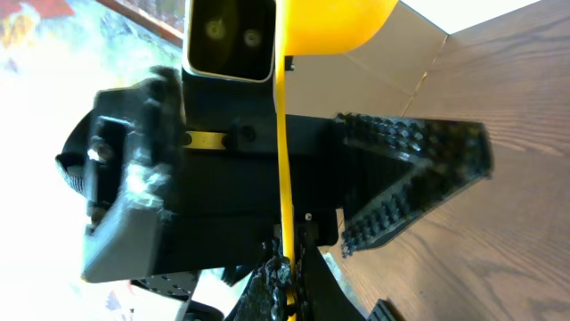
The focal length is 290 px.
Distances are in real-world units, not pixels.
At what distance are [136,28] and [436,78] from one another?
34.63 inches

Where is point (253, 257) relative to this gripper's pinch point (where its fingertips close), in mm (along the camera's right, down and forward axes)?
(-12, 6, 26)

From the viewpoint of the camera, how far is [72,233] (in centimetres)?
85.2

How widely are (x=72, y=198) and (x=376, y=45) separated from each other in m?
1.022

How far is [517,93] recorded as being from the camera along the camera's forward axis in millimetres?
564

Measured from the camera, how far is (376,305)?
62.5 centimetres

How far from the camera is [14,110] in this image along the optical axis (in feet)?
2.561

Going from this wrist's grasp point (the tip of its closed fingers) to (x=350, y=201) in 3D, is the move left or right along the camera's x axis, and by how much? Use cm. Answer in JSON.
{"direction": "right", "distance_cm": 3.3}

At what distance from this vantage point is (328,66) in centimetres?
88.6

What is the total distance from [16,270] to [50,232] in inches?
5.78

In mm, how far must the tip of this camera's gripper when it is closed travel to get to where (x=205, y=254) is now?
35

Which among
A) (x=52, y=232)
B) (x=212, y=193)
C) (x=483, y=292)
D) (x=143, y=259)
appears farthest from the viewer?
(x=52, y=232)

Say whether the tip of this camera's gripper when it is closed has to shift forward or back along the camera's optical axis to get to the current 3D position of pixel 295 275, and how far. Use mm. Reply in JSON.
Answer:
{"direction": "back", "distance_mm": 21}

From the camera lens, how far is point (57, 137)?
2.659 ft

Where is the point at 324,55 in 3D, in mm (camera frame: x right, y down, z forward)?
(129, -314, 879)

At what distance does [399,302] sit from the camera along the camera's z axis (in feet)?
1.940

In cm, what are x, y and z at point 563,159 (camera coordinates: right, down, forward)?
(42.6, 0.1, 43.4)

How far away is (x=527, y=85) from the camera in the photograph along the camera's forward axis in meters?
0.553

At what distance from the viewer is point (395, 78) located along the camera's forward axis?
92.2 cm

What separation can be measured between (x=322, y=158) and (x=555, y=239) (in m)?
0.448

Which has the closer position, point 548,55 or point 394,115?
point 548,55

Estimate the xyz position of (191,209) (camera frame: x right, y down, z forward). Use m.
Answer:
(-0.037, 0.021, 0.117)

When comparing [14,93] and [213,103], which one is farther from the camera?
[14,93]

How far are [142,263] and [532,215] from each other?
1.818 ft

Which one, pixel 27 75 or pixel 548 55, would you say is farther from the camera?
pixel 27 75

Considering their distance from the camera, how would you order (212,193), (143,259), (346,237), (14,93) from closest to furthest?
(143,259)
(212,193)
(346,237)
(14,93)

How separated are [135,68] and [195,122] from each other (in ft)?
2.680
